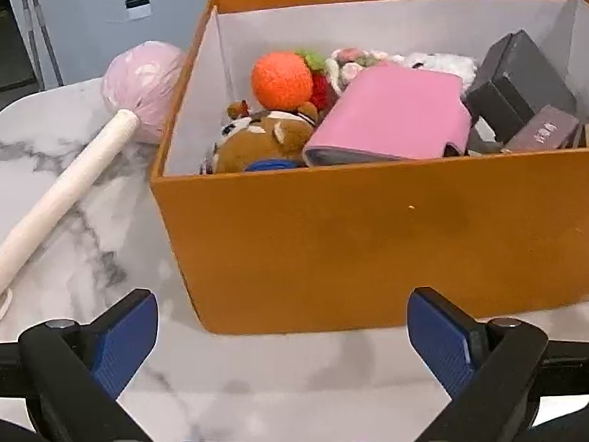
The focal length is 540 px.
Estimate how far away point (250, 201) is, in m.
0.225
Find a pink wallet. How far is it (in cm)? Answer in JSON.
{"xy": [390, 114], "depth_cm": 28.8}
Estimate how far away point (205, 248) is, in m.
0.245
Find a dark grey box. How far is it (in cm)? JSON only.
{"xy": [519, 85], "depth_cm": 30.2}
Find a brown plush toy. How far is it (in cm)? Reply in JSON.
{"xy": [261, 146], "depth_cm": 29.3}
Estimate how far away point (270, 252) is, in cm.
24.5
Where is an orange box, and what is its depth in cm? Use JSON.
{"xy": [430, 236], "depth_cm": 23.3}
